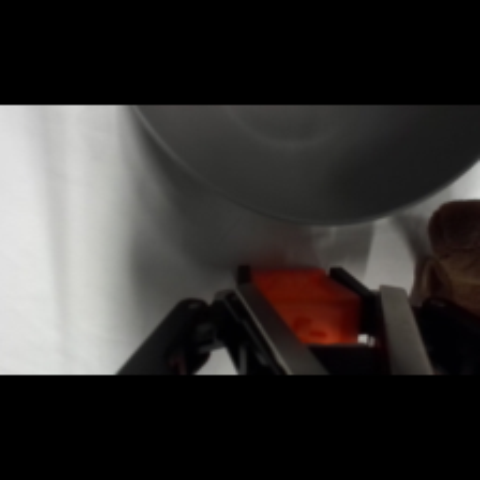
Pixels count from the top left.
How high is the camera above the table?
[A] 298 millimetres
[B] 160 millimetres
B
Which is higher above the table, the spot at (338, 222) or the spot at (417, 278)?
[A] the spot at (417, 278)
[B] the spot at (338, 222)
B
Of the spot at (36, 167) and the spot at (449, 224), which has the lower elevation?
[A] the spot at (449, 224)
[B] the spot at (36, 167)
B
